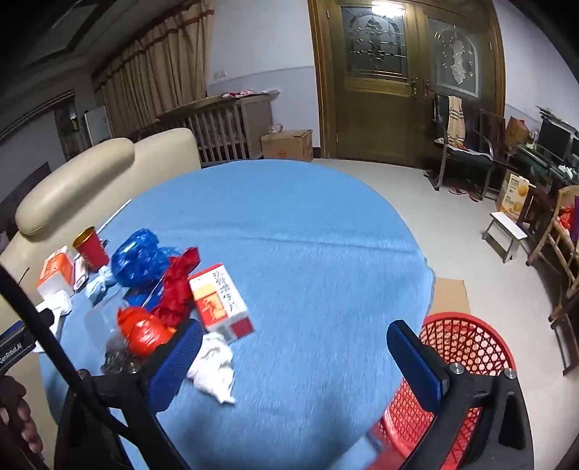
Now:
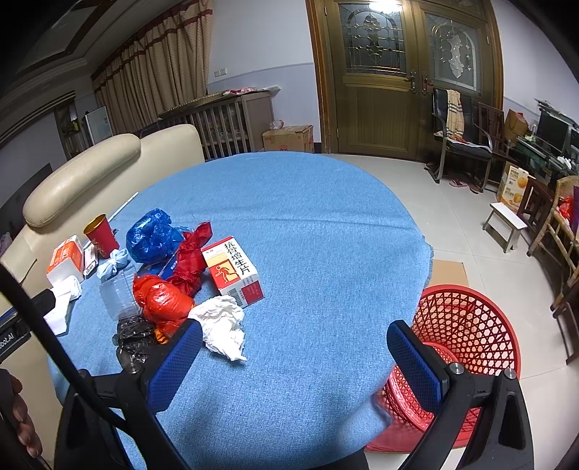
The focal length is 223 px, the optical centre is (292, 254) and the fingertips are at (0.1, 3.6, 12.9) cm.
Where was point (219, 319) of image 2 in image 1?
[207, 358]
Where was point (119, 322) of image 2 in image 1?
[106, 353]
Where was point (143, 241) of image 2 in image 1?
[127, 267]
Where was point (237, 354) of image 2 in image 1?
[225, 395]
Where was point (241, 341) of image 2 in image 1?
[230, 381]
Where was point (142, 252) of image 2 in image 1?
[127, 278]
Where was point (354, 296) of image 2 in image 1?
[350, 333]
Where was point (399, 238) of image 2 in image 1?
[401, 264]
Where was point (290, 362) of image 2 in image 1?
[281, 403]
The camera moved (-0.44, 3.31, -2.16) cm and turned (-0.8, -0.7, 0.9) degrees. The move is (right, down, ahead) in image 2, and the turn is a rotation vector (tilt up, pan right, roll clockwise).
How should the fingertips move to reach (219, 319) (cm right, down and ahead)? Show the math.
In image 1: (207, 358)
Lens distortion: too large to triangulate
Estimated depth ~ 20.3 cm
Right of the camera ~ -7.2 cm
Down from the camera ~ 6.3 cm
From the fingertips = (right, down, depth) - fingertips = (-7.2, 6.3, 20.3) - (0.1, 3.6, 12.9) = (-7.3, 2.7, 7.4) cm
Between the fingers? no
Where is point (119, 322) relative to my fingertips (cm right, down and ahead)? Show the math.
In image 1: (106, 353)
Lens distortion: too large to triangulate
Estimated depth ~ 18.2 cm
Right of the camera ~ -19.2 cm
Down from the camera ~ 7.5 cm
From the fingertips = (right, down, depth) - fingertips = (-19.2, 7.5, 18.2) - (0.1, 3.6, 12.9) = (-19.3, 3.9, 5.3) cm
Between the fingers? no
